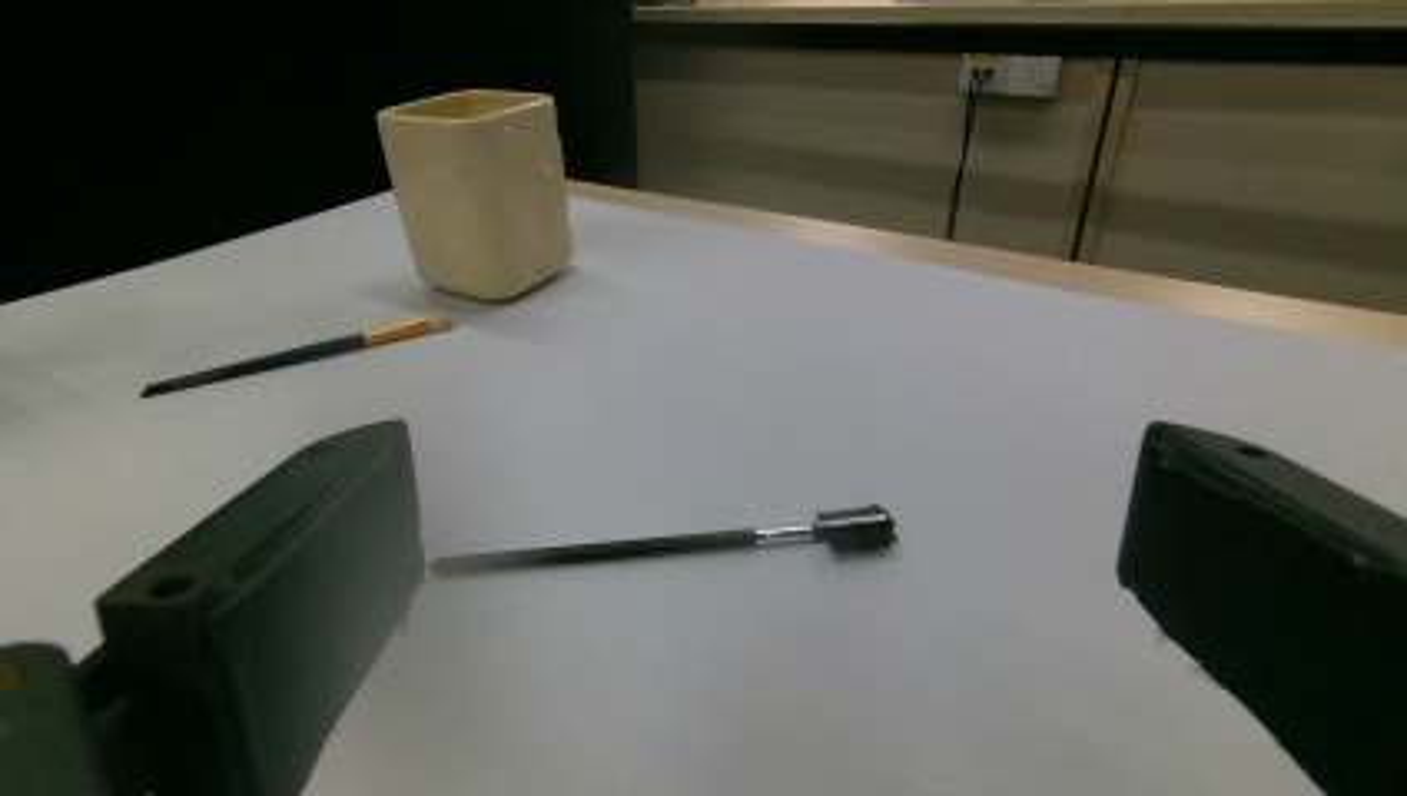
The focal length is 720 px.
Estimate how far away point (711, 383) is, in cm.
35.3
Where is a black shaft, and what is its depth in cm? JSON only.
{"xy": [350, 343], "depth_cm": 39.8}
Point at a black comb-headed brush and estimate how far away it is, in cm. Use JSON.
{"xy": [857, 529], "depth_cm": 25.1}
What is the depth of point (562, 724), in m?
0.199
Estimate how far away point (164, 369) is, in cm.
39.0
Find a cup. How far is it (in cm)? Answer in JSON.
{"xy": [472, 144], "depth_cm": 38.8}
